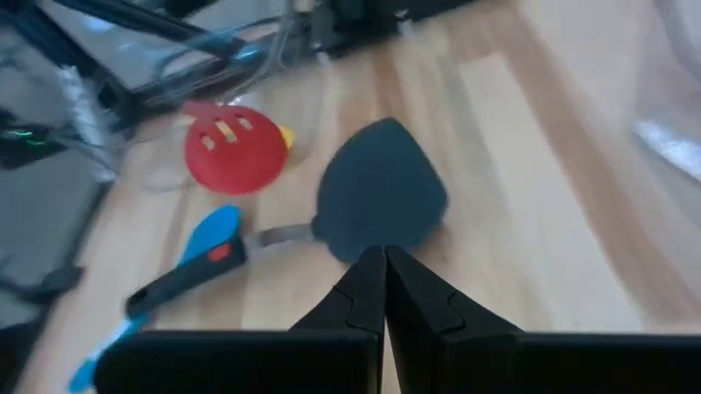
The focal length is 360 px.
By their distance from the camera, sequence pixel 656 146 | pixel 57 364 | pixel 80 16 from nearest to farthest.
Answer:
pixel 656 146 → pixel 57 364 → pixel 80 16

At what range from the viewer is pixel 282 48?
18.31 inches

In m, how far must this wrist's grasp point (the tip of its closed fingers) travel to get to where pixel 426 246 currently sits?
0.163

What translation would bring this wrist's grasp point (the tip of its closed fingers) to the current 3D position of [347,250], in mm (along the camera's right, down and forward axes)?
(-13, 23, 169)

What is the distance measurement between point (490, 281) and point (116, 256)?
37.4 centimetres

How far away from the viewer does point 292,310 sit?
0.273m

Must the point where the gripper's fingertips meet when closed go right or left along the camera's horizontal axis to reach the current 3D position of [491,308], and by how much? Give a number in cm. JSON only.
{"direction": "right", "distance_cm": 7.9}

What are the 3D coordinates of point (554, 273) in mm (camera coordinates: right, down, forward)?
(129, 48, 223)

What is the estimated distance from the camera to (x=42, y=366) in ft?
1.086

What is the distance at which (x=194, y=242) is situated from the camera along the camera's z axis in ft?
1.084

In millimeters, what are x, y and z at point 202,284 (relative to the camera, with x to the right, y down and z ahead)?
(-123, 71, 292)

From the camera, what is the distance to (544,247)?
0.767 ft

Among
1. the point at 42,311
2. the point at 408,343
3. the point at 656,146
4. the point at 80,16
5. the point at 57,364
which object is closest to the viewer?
the point at 408,343

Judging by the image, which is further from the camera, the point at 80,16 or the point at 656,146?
the point at 80,16

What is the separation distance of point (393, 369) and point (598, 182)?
19.0cm

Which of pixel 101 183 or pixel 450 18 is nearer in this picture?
pixel 450 18

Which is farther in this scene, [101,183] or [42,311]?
[101,183]

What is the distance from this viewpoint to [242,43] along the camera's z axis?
0.452m

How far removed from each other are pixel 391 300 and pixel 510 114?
10.68 inches

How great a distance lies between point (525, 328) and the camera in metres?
0.218

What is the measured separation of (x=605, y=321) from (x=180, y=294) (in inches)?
11.91

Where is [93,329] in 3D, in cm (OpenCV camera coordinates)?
(-24.4, 12.6, 33.4)

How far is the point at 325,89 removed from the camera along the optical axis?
0.415m

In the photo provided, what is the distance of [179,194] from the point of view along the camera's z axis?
1.323 ft

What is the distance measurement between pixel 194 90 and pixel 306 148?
0.775 feet

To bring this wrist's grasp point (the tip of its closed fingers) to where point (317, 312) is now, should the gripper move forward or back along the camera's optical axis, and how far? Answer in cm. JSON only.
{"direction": "back", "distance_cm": 4.6}

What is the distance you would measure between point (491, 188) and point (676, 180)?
112mm
